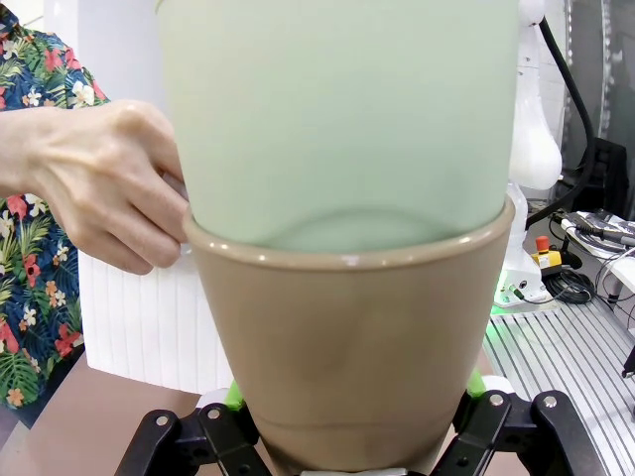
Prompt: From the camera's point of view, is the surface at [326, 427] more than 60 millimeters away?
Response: Yes.

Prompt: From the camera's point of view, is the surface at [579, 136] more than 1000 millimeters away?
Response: Yes.

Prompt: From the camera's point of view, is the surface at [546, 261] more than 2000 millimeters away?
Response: No.

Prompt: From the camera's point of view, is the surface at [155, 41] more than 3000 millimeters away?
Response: No.

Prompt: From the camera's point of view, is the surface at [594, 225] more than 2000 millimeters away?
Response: No.

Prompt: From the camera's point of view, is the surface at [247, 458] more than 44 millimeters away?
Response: Yes.

